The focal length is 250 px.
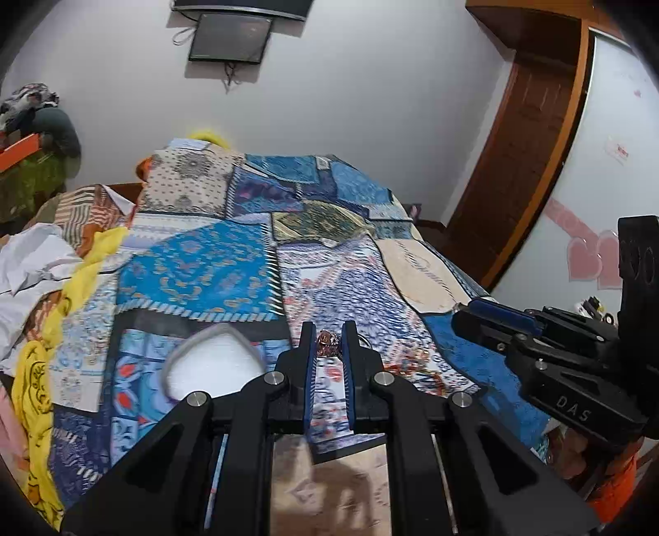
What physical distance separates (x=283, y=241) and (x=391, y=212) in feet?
1.451

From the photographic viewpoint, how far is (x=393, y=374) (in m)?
0.081

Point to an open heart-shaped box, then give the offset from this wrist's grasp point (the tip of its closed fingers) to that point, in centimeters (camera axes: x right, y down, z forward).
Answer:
(214, 363), offset (-10.7, 5.6, 7.5)

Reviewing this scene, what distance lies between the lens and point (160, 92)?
0.896m

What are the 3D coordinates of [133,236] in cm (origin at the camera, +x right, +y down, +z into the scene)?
(-42.3, -6.2, 42.1)

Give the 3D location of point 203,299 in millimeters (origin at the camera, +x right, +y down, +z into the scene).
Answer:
(-157, 41, 285)

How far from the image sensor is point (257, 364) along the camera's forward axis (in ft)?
0.698

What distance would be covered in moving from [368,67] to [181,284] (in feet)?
5.252

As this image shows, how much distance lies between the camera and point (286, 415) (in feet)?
0.224

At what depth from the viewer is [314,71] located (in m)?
1.141

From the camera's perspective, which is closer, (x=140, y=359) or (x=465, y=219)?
(x=140, y=359)

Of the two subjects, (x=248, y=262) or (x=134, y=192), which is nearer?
(x=248, y=262)

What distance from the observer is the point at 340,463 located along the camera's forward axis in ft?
0.455

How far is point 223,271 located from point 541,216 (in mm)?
1384

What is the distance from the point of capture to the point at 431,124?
5.218 feet

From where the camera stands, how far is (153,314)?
0.230 metres

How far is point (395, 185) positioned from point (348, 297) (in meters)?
1.792

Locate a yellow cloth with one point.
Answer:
(37, 371)

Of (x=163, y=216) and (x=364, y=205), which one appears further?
(x=364, y=205)
